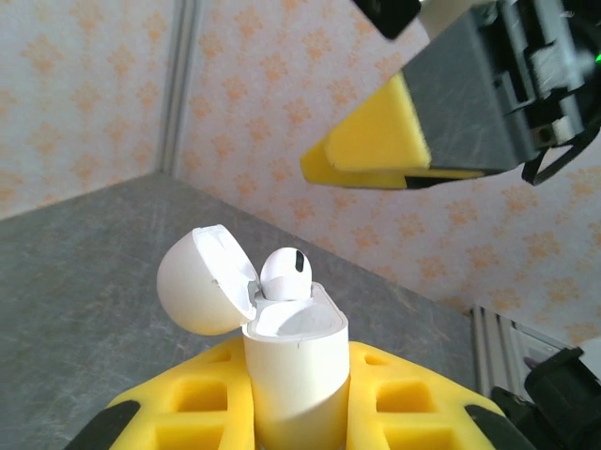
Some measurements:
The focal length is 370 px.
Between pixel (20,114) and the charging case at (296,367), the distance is 63.2 centimeters.
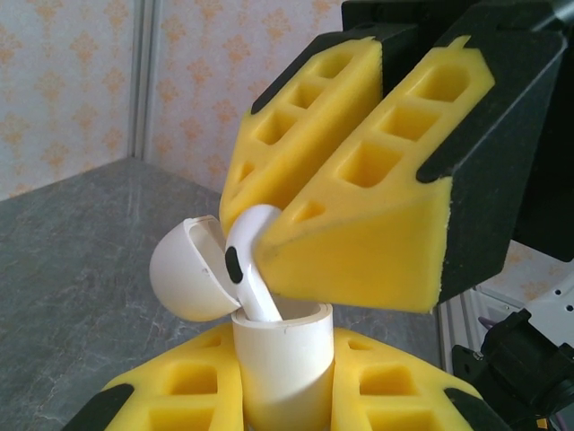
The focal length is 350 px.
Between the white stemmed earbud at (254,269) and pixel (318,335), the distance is 1.8 centimeters.
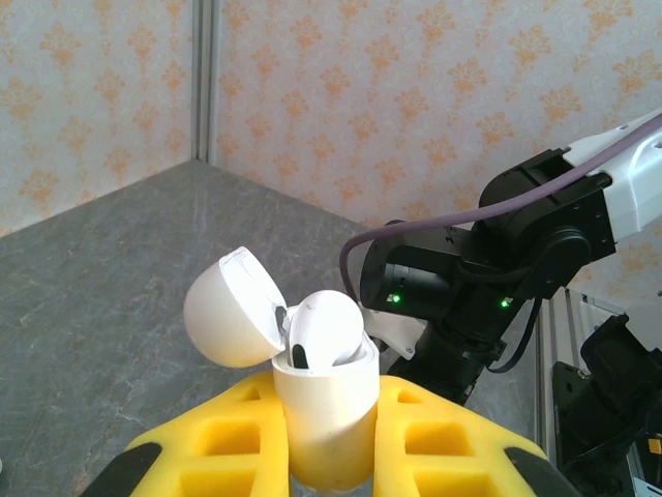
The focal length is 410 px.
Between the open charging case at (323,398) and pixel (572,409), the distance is 49.5 centimeters.
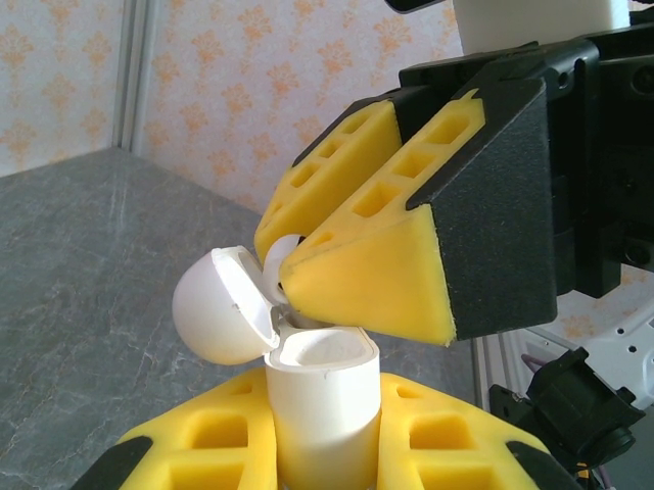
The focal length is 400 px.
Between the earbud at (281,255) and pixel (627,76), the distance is 8.9 centimeters.
